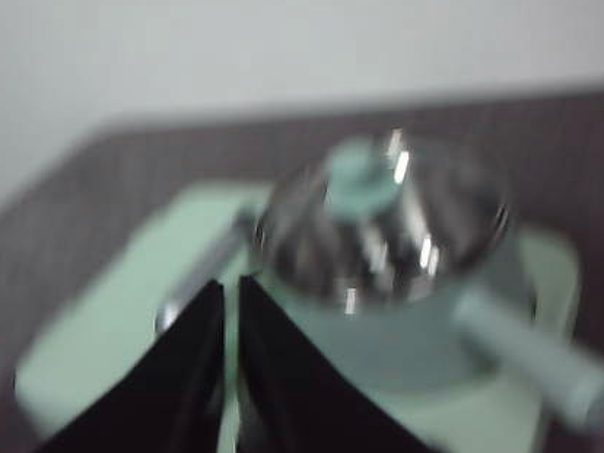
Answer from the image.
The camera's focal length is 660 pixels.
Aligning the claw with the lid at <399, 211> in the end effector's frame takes 4.2 in right and 4.6 in down.
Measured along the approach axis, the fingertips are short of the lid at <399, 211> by 10.4 in.
